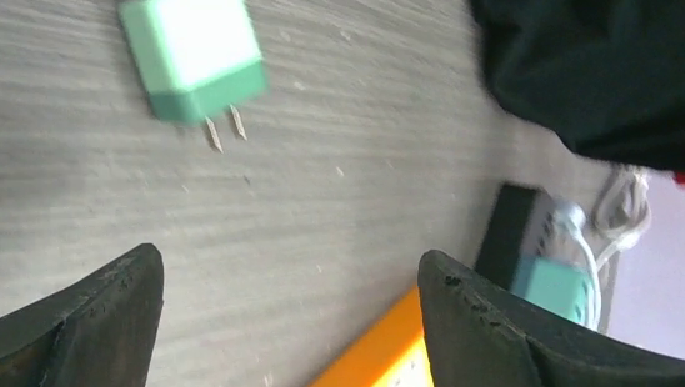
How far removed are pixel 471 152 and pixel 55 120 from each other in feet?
0.959

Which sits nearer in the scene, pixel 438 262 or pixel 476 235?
pixel 438 262

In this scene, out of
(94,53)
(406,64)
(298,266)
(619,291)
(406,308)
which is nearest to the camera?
(94,53)

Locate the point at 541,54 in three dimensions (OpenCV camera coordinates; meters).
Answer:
(0.133, -0.094, 0.373)

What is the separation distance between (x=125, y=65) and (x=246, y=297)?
11.8 centimetres

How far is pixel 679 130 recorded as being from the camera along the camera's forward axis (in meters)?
0.403

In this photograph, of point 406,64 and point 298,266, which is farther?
point 406,64

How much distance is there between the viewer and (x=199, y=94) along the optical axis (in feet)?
0.610

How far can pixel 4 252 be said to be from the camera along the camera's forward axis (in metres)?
0.168

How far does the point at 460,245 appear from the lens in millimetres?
404

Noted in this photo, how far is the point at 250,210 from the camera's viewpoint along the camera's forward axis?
0.246m

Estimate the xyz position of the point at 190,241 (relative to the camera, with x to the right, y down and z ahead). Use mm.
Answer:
(-64, 20, 224)

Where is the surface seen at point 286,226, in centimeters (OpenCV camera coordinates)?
(-2.8, 1.6, 26.6)

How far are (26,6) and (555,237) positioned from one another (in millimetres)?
432

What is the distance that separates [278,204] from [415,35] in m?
0.141

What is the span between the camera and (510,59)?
0.369 metres

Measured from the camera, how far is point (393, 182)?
1.080ft

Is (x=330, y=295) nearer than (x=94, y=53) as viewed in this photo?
No

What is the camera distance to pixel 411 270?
358 millimetres

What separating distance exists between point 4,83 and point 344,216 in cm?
18.0

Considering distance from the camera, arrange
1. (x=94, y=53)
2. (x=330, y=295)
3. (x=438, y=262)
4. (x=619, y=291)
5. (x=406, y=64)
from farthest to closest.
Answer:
(x=619, y=291) → (x=406, y=64) → (x=330, y=295) → (x=94, y=53) → (x=438, y=262)

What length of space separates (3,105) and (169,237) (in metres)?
0.080

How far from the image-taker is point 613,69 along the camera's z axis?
0.384 m
